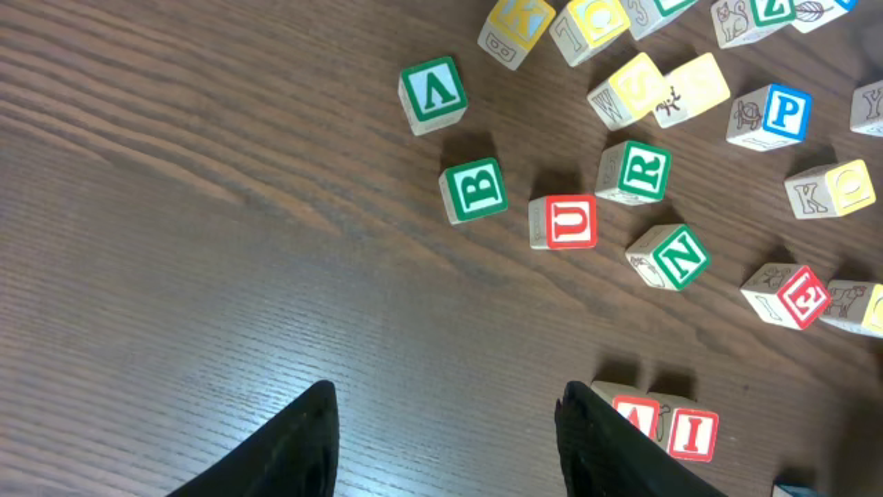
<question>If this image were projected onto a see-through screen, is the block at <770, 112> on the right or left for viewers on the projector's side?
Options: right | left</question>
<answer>right</answer>
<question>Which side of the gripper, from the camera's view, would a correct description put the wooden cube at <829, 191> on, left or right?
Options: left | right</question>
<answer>right</answer>
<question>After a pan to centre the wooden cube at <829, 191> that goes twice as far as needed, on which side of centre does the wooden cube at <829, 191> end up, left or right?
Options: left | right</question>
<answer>left</answer>
